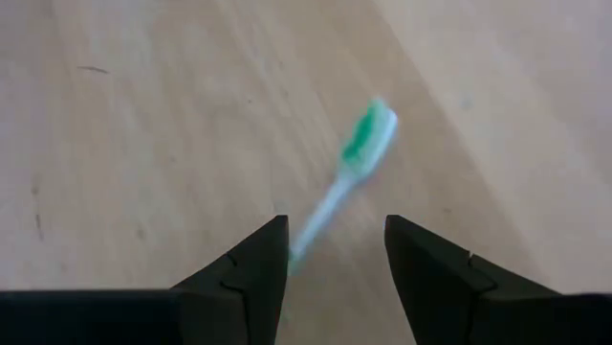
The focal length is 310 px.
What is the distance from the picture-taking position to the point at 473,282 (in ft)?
0.200

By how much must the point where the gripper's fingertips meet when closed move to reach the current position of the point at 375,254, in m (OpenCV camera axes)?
(0.015, 0.011, 0.006)

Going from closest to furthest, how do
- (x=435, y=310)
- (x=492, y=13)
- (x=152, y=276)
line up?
1. (x=435, y=310)
2. (x=152, y=276)
3. (x=492, y=13)

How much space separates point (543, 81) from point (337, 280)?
0.130 m

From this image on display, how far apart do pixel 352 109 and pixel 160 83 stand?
0.272 feet

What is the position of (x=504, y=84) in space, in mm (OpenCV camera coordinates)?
(89, -40, 139)

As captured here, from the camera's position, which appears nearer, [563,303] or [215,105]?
[563,303]

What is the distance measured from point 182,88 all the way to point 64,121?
4.8 centimetres

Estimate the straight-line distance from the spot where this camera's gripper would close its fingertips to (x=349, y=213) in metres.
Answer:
0.012

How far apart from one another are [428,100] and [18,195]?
6.61 inches

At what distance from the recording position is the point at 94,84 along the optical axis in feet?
0.427

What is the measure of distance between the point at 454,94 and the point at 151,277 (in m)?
0.143

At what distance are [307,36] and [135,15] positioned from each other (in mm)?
80

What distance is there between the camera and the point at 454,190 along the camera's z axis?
12.4 centimetres

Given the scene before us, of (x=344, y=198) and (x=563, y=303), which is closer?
(x=563, y=303)

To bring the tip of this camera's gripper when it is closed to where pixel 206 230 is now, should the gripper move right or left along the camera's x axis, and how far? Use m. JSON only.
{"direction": "left", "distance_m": 0.048}

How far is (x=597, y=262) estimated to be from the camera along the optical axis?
0.118 metres

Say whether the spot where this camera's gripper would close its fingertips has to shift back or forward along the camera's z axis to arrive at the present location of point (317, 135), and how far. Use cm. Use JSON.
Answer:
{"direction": "forward", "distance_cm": 1.9}

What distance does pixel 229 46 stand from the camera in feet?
0.455

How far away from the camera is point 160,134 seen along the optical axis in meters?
0.125

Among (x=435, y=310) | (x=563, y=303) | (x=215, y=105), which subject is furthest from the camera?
(x=215, y=105)

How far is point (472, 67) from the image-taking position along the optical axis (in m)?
0.141

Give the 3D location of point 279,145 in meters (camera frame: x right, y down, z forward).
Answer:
(-0.011, -0.012, 0.126)

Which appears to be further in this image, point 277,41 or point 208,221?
point 277,41

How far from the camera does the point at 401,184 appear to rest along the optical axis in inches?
4.86

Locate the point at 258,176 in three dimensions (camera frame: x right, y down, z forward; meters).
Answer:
(-0.019, 0.001, 0.122)

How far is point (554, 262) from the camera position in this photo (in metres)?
0.117
